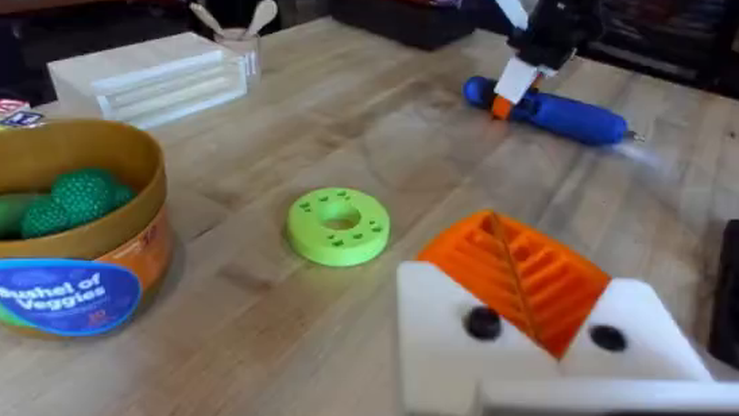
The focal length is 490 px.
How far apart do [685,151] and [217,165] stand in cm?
56.2

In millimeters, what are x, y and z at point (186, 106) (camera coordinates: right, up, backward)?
(-217, 121, -584)

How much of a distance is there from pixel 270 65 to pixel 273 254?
41.0cm

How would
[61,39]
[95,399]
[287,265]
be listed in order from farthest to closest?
[61,39] > [287,265] > [95,399]

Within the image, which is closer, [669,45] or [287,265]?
[287,265]

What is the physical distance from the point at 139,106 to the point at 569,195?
1.559 feet

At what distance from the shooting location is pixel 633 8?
5.181 feet

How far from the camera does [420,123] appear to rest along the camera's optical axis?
61.7 centimetres

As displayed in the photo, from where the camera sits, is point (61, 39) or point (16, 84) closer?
point (16, 84)

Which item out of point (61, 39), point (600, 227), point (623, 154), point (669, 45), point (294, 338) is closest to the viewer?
point (294, 338)

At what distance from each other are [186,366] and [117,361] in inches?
1.73

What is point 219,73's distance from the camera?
1.990 feet

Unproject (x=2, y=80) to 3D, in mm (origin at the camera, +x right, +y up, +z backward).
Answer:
(-927, 322, -1241)

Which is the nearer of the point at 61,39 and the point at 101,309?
the point at 101,309

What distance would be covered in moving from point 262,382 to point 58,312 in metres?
0.13

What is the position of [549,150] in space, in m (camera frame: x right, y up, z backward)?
(0.216, 0.069, -0.587)

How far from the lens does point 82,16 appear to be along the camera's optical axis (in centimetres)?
258.1

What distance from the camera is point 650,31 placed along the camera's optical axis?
5.173 ft

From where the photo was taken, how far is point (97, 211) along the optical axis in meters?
0.29

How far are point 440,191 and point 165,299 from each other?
275 millimetres

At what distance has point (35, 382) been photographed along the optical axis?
30.0 cm

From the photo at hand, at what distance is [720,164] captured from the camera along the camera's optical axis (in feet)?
1.96

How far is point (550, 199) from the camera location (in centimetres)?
50.6
